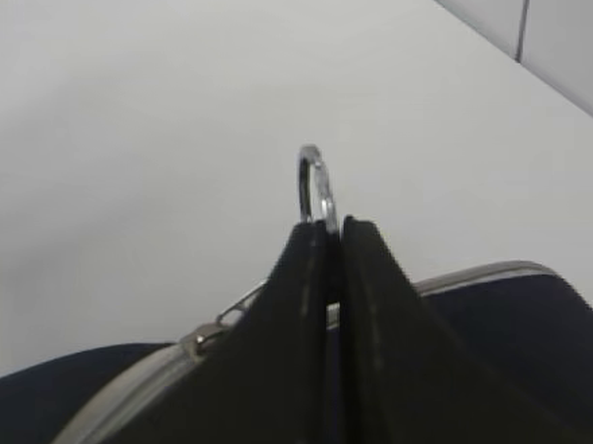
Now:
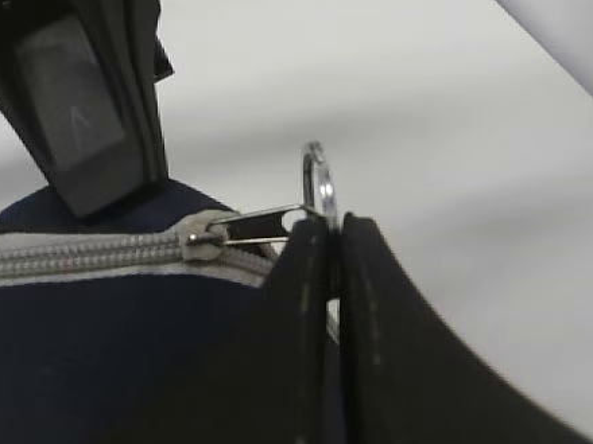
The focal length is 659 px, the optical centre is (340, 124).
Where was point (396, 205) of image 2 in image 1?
[341, 165]
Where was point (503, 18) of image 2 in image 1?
out of view
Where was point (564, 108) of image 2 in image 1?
[458, 47]
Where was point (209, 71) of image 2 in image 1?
[103, 65]
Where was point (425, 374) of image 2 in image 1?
on the gripper
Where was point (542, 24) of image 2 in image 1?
out of view
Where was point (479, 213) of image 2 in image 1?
[416, 158]
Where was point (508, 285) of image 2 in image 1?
[460, 216]
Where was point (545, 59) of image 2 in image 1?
[429, 3]
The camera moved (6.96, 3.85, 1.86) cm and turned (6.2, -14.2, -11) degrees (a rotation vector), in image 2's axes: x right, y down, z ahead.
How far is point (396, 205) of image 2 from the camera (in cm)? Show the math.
In image 1: (341, 165)
Lens distortion: small
With the camera's turn undone = (341, 165) rotated by (-6.2, 14.2, 11) degrees = (493, 255)
Parallax in x = 493 - 396 = 97 px
Pixels from centre = 493 - 340 = 153 px
Depth = (focal length * move right - pixels from centre * move ahead) / parallax = (659 * 6.96 - 153 * 1.86) / 97 = (4586.64 - 284.58) / 97 = 4302.06 / 97 = 44.4 cm
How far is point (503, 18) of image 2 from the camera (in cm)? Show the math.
In image 1: out of view, so can't triangulate
Depth by eye: about 61.8 cm
